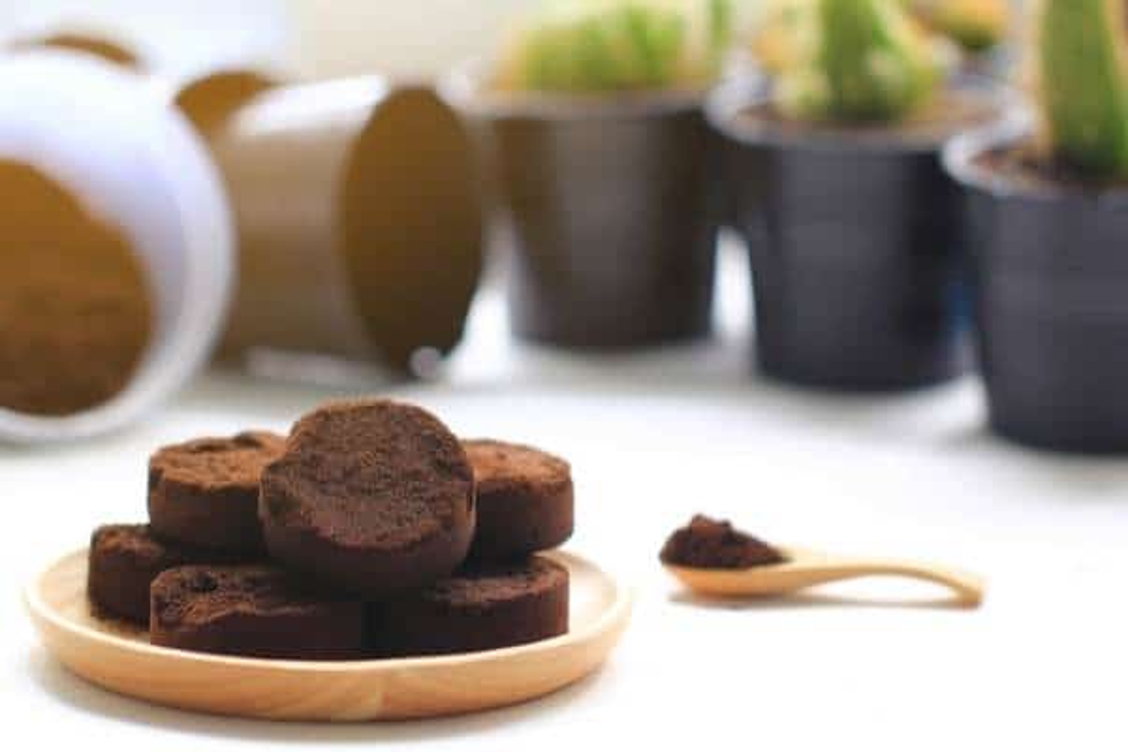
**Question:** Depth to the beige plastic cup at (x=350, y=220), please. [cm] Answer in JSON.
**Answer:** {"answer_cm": 119.8}

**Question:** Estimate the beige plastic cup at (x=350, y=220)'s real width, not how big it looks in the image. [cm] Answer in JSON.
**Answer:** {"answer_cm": 8.7}

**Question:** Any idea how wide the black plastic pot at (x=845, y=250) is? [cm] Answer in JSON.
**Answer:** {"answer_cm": 11.1}

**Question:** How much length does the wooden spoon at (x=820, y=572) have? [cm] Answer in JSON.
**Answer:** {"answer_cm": 8.8}

